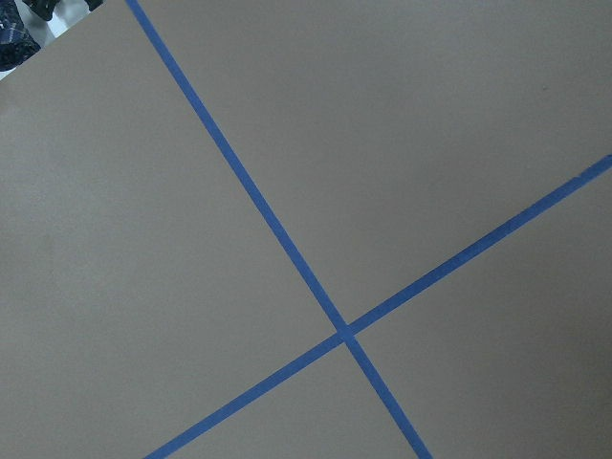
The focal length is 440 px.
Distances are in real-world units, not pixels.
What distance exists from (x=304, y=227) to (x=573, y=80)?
26.3 centimetres

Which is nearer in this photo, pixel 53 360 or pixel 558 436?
pixel 558 436

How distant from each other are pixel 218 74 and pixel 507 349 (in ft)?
1.174

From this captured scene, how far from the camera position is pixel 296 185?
40.6 centimetres

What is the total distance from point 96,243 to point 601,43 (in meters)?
0.491

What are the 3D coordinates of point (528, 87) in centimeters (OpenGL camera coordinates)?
(19.2, 12.5, -38.4)

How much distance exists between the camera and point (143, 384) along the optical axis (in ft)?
1.351

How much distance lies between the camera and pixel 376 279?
390 mm

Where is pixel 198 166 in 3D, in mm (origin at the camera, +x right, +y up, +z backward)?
(-102, 62, -421)

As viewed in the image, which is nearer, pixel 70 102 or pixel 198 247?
pixel 198 247

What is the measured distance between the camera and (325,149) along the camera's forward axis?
0.405 meters

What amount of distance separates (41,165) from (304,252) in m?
0.280

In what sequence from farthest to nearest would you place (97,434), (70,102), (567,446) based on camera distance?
(70,102) > (97,434) > (567,446)

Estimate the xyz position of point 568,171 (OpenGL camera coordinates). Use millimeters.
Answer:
(221, 51, -375)

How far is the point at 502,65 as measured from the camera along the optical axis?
389mm

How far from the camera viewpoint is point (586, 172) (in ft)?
1.223

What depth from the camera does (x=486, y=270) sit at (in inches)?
14.88

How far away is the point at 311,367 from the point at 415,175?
19.3 cm

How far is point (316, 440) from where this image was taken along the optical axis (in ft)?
1.267

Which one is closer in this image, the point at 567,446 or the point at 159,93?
the point at 567,446

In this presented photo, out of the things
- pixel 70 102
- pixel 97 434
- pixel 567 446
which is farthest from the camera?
pixel 70 102

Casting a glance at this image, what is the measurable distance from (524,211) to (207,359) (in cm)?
30.7

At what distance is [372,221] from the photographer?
1.293ft
